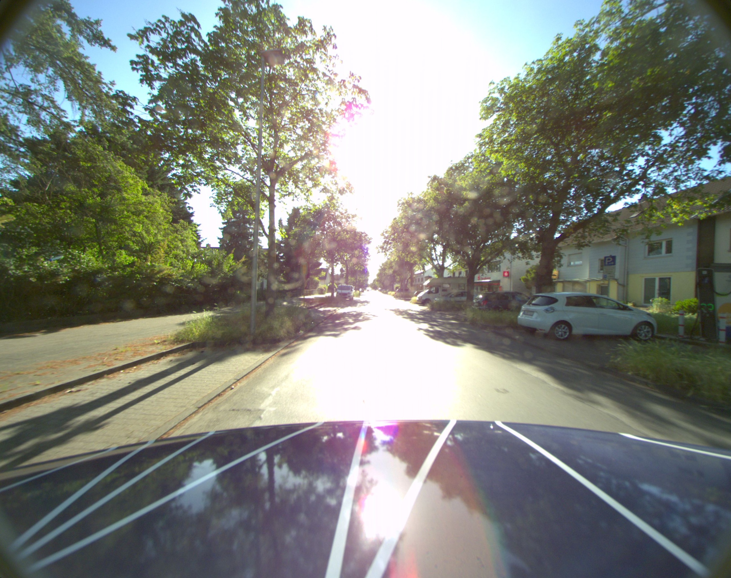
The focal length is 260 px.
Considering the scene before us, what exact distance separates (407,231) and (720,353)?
578 inches

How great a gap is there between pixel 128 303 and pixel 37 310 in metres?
3.00

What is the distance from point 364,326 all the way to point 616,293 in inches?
960

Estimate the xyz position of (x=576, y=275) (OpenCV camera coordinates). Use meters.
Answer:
(21.99, -1.76, 26.91)

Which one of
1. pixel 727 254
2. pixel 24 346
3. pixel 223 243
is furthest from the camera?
pixel 223 243

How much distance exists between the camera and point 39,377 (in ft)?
13.5

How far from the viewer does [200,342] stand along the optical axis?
6.58 m

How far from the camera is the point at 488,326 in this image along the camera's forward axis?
1082 centimetres

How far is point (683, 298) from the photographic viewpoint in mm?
18122

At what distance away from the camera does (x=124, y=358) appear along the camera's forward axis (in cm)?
524

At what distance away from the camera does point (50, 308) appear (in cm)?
751

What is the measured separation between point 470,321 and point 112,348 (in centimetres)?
1224

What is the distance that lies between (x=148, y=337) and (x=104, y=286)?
411 centimetres

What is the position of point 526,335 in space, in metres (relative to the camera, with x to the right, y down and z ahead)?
(5.97, 1.64, 9.60)

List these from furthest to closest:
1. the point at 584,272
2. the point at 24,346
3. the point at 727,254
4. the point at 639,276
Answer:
the point at 584,272 > the point at 639,276 > the point at 727,254 > the point at 24,346

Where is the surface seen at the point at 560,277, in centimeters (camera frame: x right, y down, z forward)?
(2187, -161, 2894)

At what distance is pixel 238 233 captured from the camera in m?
32.7

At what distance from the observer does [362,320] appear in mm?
13205

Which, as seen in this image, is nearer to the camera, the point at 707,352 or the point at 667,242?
the point at 707,352

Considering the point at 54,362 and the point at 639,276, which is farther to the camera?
the point at 639,276

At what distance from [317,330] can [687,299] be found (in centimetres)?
2549

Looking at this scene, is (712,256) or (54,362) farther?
(712,256)

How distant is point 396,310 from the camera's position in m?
19.0
